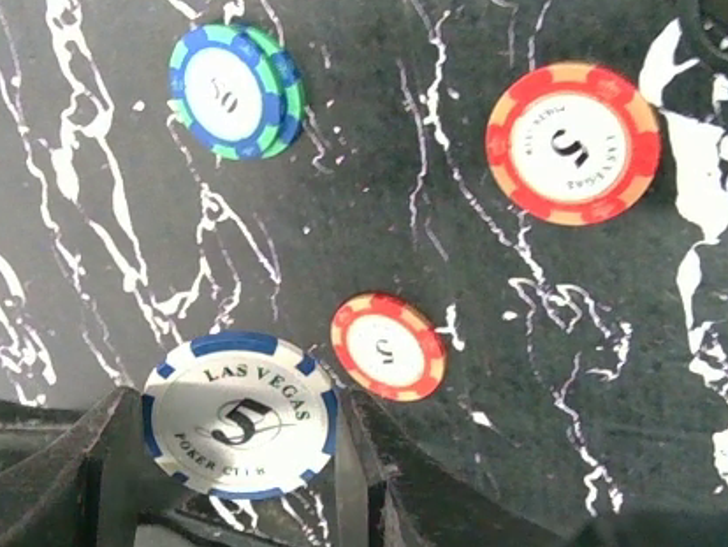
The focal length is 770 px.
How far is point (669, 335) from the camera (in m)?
0.19
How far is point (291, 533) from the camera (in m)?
0.35
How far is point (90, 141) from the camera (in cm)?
27.7
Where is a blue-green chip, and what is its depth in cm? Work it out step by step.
Pixel: (236, 88)
Opposite edges: (179, 42), (277, 140)
Size in the image = sqrt((277 - 179)^2 + (140 - 42)^2) = 139 px
Real size: about 4.1 cm
Distance from the camera = focal length * real size / size in the image = 770 * 4.1 / 139 = 22.7 cm
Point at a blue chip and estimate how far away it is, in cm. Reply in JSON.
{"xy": [241, 414], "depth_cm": 14.9}
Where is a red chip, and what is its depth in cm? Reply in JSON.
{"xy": [570, 145], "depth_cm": 17.9}
